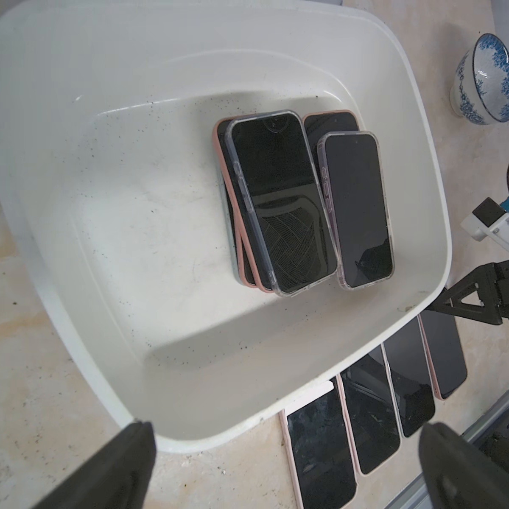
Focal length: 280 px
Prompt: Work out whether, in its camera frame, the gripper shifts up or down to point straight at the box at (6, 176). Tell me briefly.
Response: Up, as the camera sees it.

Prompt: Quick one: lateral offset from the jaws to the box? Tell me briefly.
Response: 13.6 cm to the left.

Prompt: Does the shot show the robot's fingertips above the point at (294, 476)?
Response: Yes.

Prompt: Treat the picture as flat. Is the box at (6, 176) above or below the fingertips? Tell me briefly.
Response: In the picture, the box at (6, 176) is above the fingertips.

